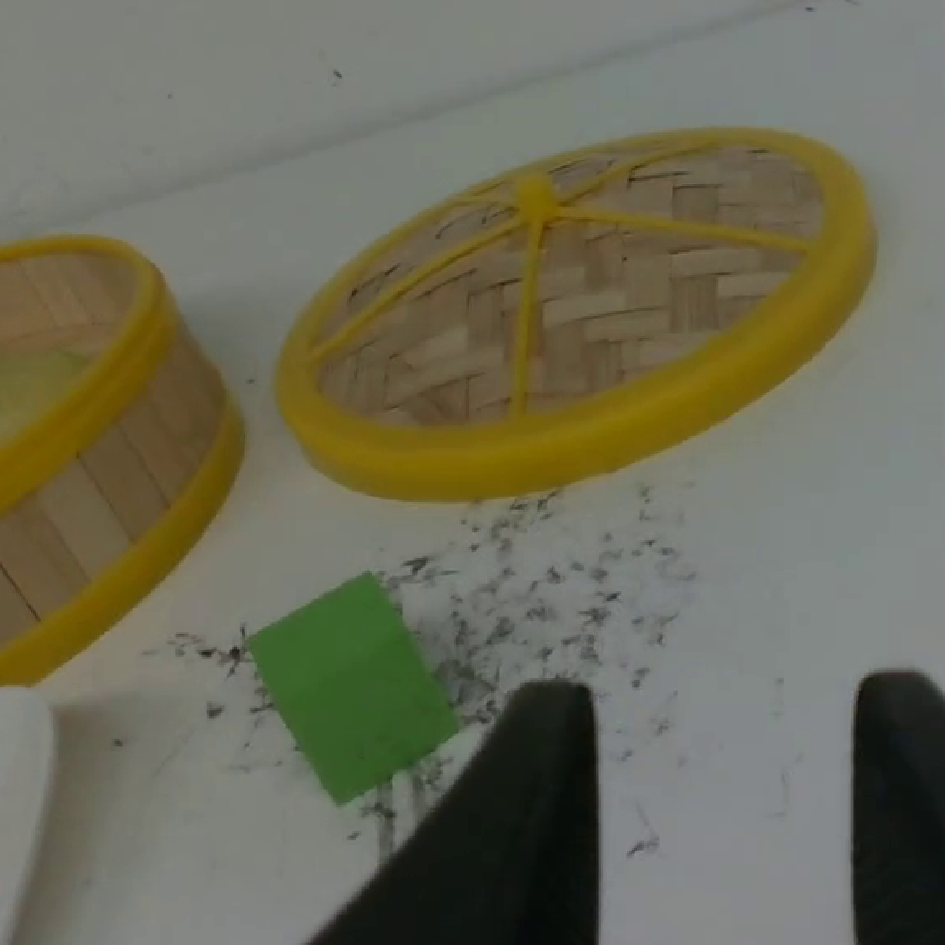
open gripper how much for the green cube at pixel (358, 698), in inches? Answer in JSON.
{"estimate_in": 1.3}

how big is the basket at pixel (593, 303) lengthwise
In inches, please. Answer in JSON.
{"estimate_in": 8.2}

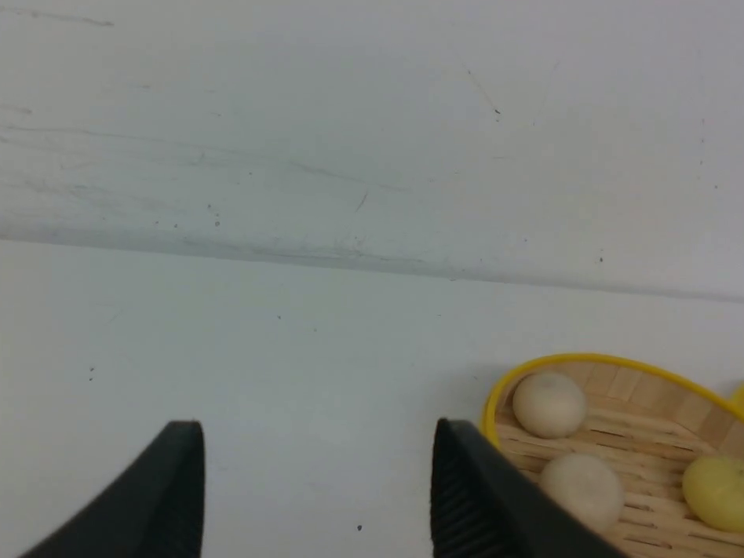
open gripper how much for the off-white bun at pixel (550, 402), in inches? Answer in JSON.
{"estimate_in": 2.1}

